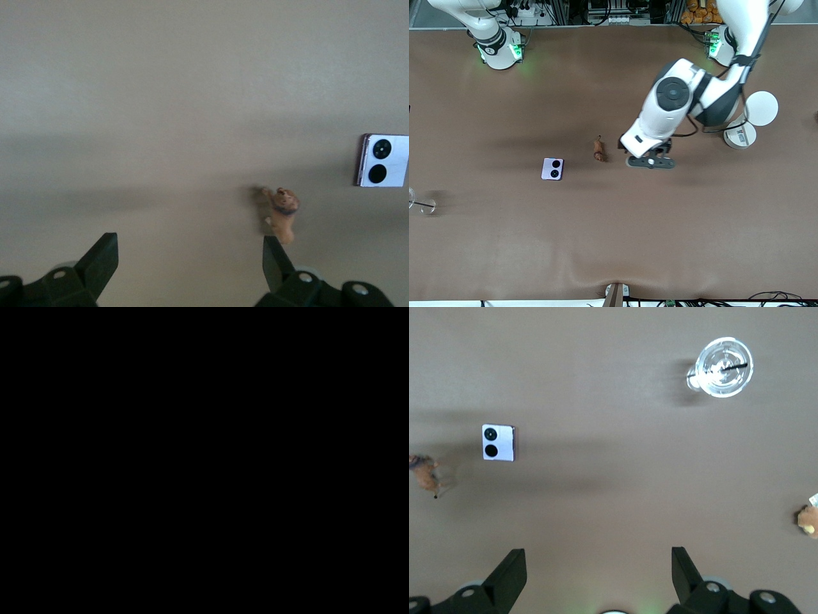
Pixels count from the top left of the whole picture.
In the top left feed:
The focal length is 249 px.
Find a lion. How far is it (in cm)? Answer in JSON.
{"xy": [281, 211], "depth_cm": 35.5}
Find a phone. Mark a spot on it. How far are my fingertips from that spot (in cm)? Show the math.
Where the fingertips would meet: pixel (191, 250), depth ≈ 16.4 cm
Phone: pixel (384, 160), depth ≈ 39.1 cm
Ahead = object depth - fingertip depth = 39.1 - 16.4 = 22.7 cm
Right of the fingertips ≈ 29.4 cm
Down from the fingertips ≈ -5.6 cm
Distance = √(ahead² + right² + down²) = √(22.7² + 29.4² + (-5.6)²) = 37.6 cm
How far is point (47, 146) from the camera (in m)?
0.350
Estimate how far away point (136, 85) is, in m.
0.347
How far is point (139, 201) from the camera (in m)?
0.379
